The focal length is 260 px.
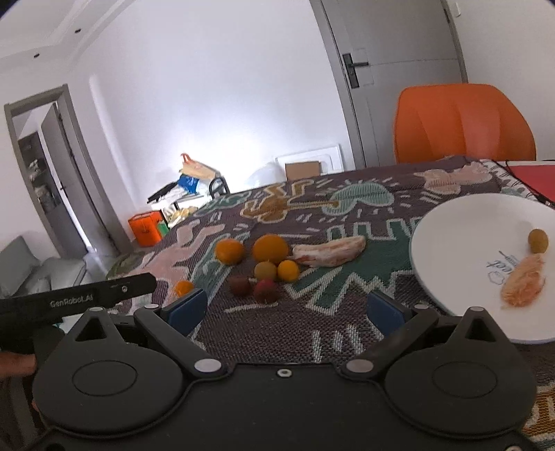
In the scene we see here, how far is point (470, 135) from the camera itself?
58.9 centimetres

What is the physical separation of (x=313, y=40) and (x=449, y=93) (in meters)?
1.096

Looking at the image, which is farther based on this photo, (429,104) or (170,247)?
(429,104)

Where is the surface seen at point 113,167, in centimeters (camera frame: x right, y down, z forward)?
(-179.3, -64.7, 222.4)

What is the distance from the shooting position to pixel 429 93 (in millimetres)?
602

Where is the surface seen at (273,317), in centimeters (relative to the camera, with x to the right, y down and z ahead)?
(-1.1, 8.4, 23.9)

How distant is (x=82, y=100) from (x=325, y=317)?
301.1cm

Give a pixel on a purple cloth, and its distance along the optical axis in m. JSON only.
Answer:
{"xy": [243, 322], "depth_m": 0.242}

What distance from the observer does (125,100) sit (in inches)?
71.75

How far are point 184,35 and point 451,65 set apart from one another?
1.874 m

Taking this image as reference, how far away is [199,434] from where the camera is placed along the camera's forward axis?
0.113 ft

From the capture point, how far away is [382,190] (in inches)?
15.38

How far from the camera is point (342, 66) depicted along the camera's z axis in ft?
4.411

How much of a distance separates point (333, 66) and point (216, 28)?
88.2 centimetres

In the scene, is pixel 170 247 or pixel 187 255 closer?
pixel 187 255

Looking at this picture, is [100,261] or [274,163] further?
[100,261]

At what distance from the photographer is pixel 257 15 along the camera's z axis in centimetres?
127.1

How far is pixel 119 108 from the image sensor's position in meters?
1.871
